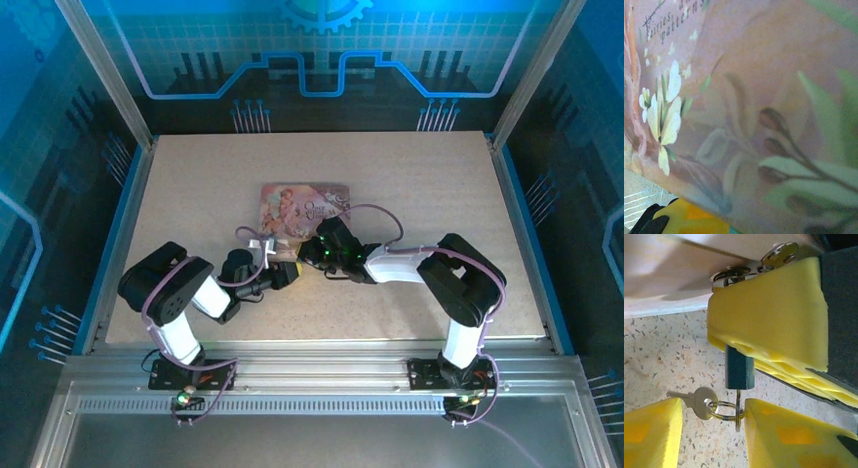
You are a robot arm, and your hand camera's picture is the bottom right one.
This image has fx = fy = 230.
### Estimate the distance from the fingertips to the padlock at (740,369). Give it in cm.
about 2.3 cm

